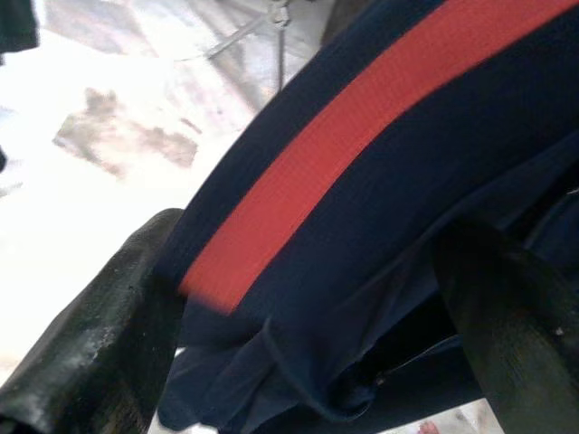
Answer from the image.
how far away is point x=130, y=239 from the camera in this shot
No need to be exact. It's about 7 centimetres away.
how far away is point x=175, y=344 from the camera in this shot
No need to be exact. It's about 7 centimetres away.
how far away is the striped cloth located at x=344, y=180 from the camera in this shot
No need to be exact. It's about 7 centimetres away.
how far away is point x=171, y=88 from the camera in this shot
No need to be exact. It's about 98 centimetres away.
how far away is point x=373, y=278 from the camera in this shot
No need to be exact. It's about 9 centimetres away.
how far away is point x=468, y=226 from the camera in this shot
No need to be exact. It's about 9 centimetres away.
